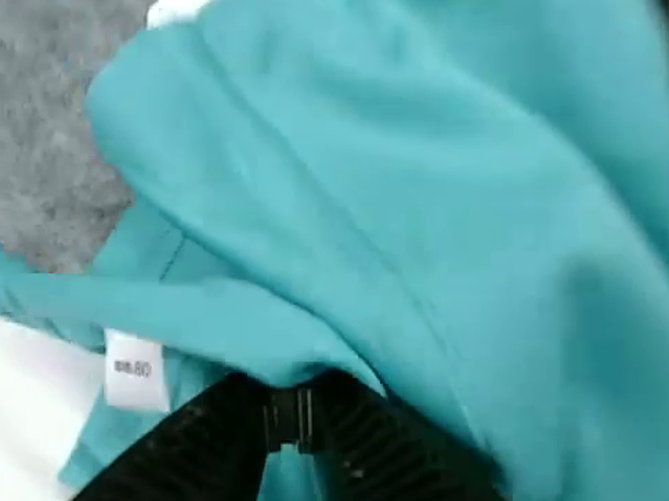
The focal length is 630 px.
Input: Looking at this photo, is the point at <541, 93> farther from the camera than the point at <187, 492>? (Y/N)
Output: Y.
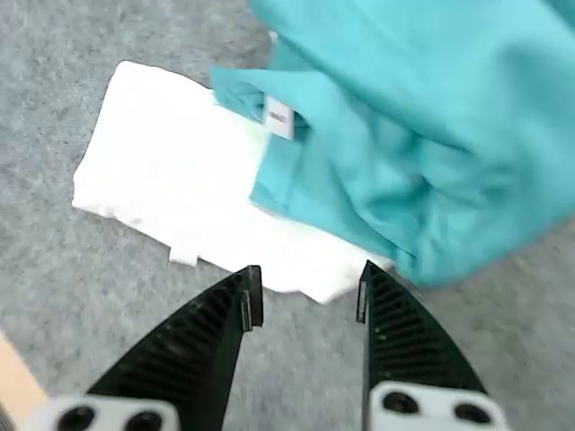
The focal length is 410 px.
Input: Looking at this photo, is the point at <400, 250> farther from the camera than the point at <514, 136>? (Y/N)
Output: Y.
